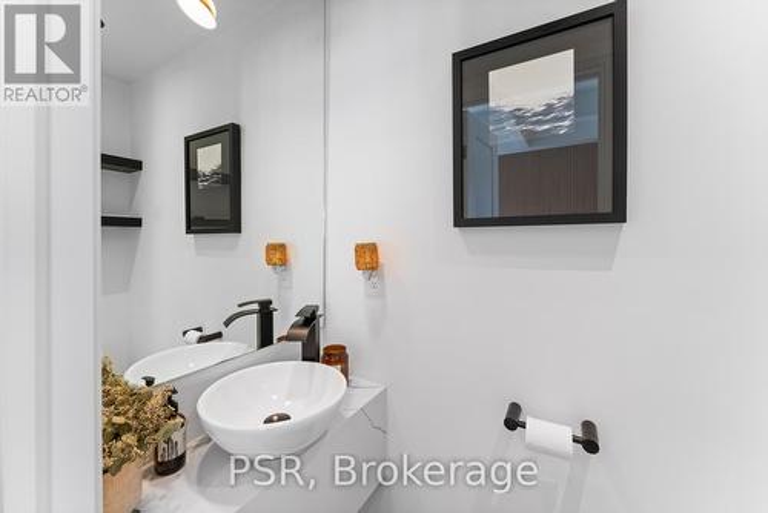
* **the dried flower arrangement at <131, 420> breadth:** 16.0cm.
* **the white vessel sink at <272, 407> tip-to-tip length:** 31.7cm.
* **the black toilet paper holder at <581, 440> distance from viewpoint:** 76.1cm.
